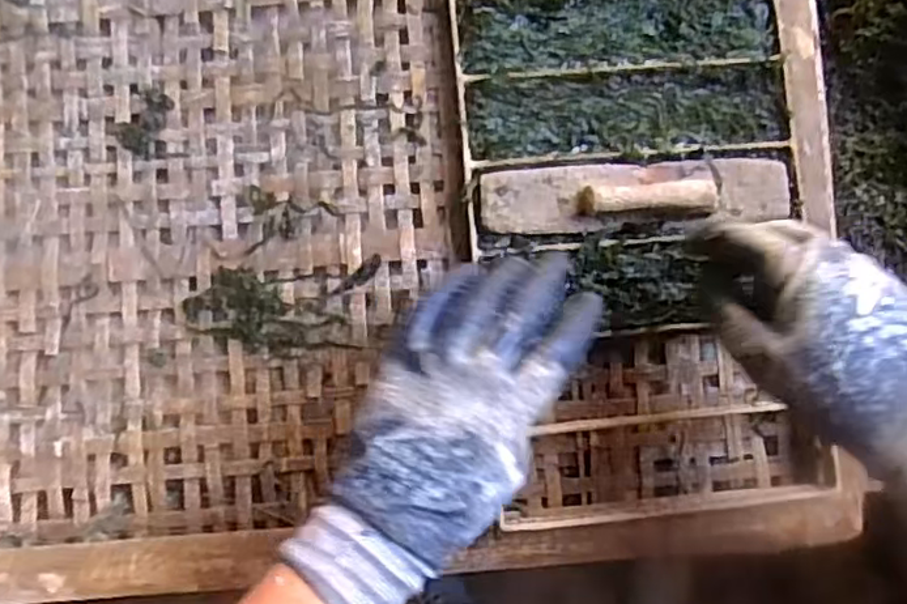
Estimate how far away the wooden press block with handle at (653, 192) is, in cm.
50.0
